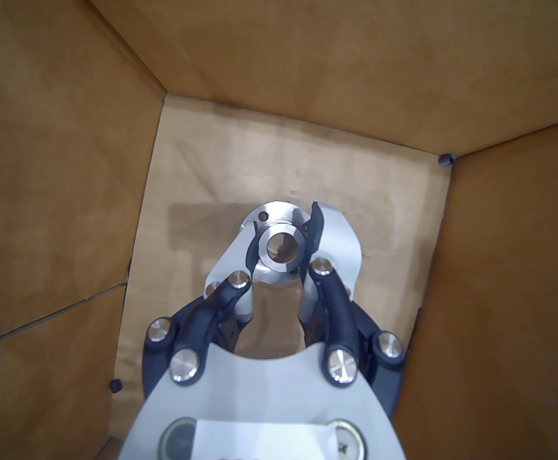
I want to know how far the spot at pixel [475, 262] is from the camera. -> 11.3 cm.
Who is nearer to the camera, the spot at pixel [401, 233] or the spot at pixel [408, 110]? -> The spot at pixel [408, 110].
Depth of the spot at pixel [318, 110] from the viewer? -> 12.7 cm.
